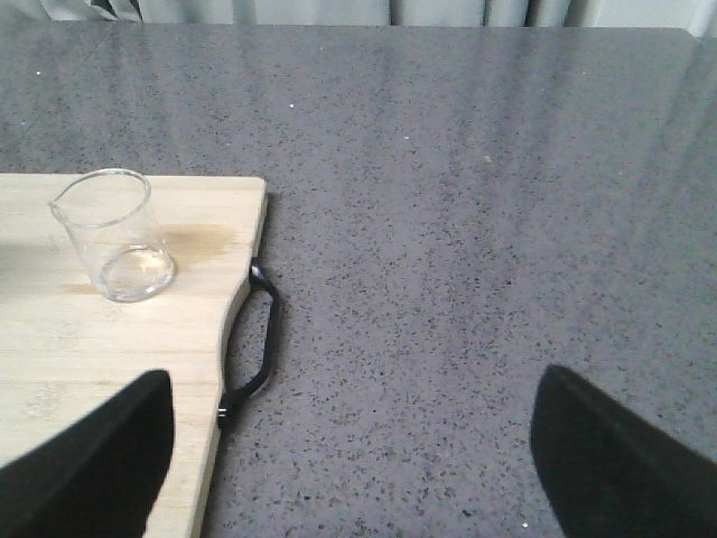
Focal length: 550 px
The surface at <78, 47> is at a depth of 602 millimeters.
The 3D distance between the surface at <466, 359> and the surface at <148, 390> comes to 236 millimeters.
From the lens, the surface at <148, 390> is about 101 millimeters away.
Relative to the camera, the surface at <146, 267> sits at a depth of 319 millimeters.
